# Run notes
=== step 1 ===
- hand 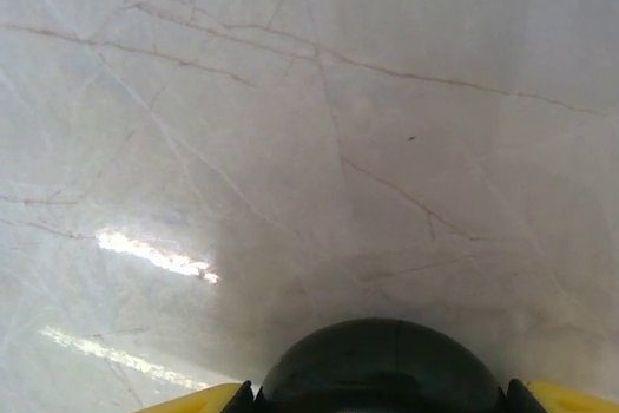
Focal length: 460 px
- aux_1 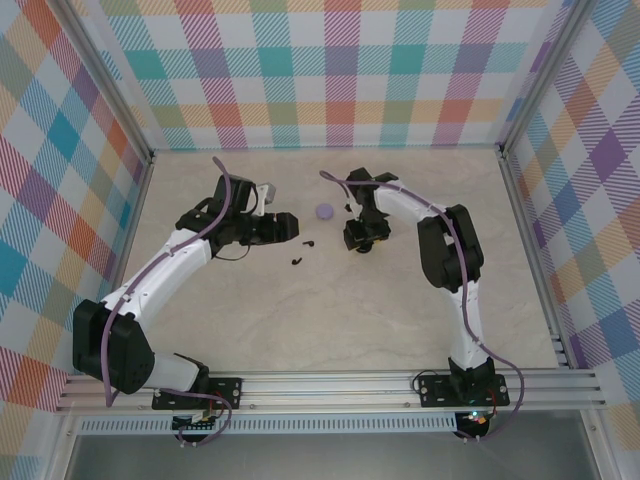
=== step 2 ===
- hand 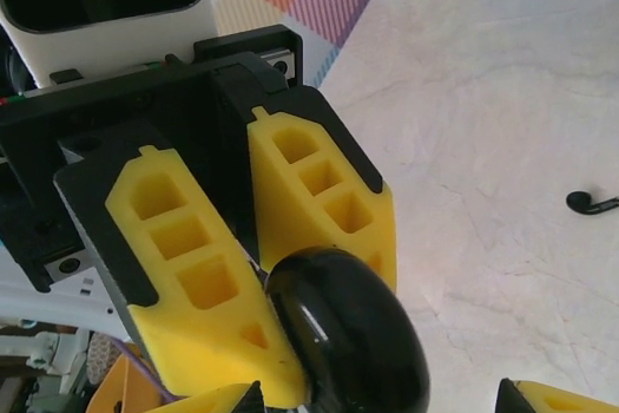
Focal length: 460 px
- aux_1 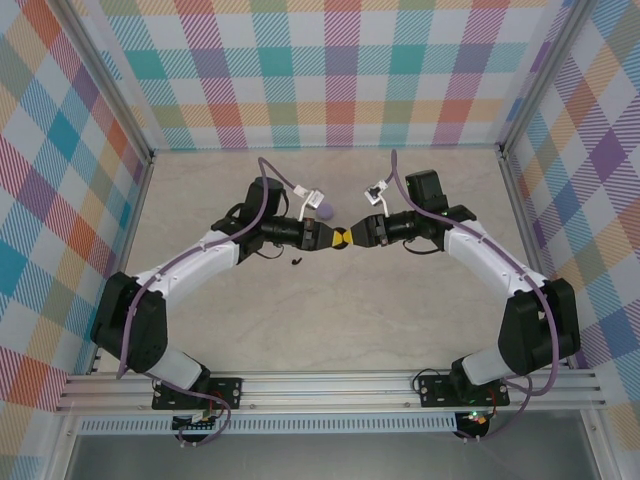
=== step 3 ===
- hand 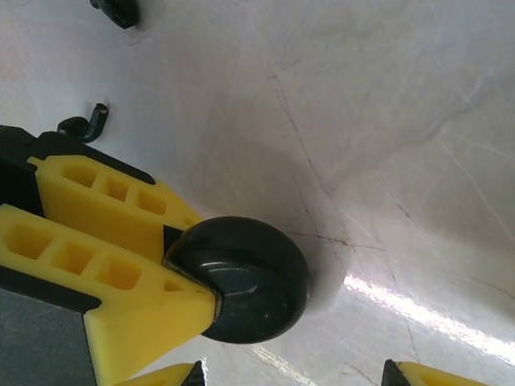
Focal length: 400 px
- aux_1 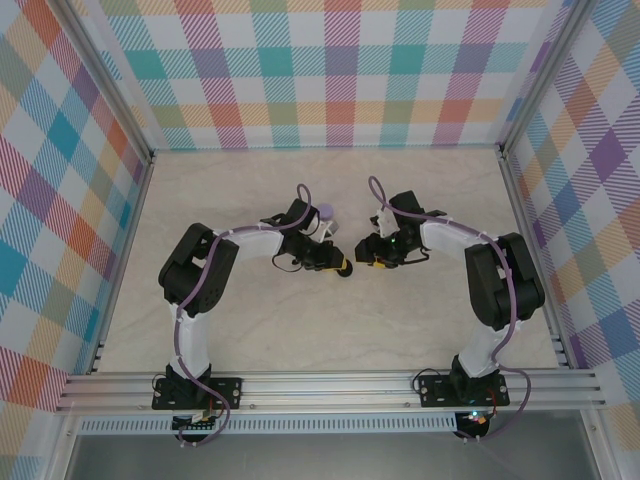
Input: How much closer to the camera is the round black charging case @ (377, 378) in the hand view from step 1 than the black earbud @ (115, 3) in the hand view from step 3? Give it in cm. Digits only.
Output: 8
